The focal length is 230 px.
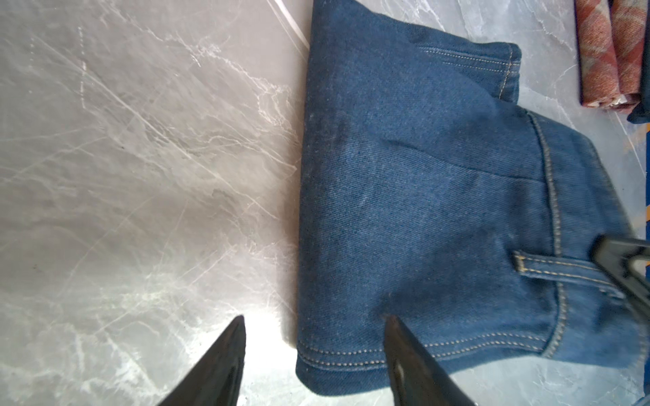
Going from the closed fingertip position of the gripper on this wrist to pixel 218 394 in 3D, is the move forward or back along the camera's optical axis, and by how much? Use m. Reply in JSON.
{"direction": "back", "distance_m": 0.026}

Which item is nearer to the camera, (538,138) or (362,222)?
(362,222)

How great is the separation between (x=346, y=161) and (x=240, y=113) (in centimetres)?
7.8

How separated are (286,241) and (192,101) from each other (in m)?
0.10

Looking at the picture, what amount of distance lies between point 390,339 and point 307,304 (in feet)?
0.19

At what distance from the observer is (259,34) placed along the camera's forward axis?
0.516 ft

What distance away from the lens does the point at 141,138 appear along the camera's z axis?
0.13 m

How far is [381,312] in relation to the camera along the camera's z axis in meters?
0.14

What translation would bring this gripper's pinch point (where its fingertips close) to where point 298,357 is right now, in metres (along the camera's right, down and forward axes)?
(-0.010, 0.036, 0.040)

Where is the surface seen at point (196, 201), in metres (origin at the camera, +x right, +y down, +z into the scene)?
(-0.076, 0.001, 0.143)

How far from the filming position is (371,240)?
0.14 m

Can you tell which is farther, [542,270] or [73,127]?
[542,270]

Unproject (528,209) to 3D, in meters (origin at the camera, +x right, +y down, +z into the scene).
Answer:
(0.150, 0.007, 0.160)

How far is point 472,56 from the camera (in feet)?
0.67

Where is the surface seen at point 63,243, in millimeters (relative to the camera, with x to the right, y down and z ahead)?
(-134, 22, 120)

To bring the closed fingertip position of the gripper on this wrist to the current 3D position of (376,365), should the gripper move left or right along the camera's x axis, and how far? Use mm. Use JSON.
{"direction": "right", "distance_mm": 36}

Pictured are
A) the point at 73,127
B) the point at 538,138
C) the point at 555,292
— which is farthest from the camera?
the point at 538,138

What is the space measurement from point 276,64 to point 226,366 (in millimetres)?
165

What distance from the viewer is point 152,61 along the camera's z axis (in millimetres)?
135

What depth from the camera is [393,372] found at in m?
0.09

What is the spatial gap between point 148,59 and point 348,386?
0.697 ft

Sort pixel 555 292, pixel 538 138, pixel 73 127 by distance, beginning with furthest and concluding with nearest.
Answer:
pixel 538 138 > pixel 555 292 > pixel 73 127

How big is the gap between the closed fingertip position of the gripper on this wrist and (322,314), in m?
0.04

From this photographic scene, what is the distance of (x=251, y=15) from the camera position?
0.510 feet

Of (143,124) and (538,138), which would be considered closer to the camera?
(143,124)

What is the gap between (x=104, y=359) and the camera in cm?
12.6
